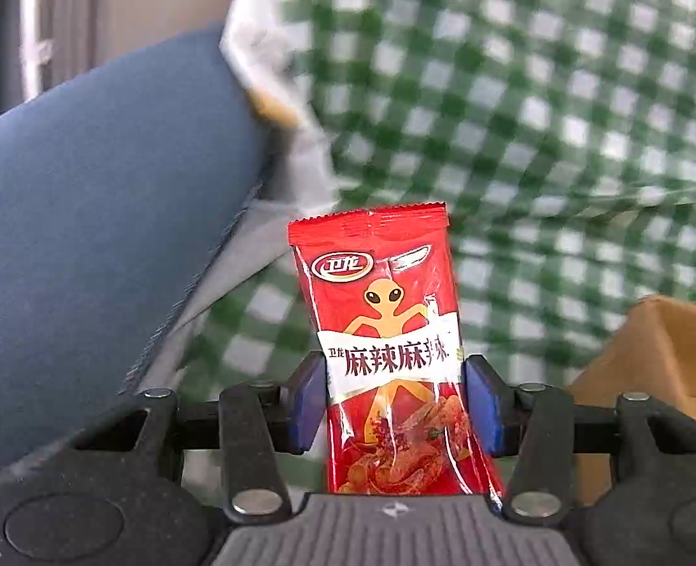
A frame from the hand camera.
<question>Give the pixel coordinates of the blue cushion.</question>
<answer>x=60, y=239</answer>
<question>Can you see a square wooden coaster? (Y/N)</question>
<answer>N.</answer>
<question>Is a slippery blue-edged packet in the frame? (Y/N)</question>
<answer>N.</answer>
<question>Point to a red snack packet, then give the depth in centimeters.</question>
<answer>x=388, y=347, 16 cm</answer>
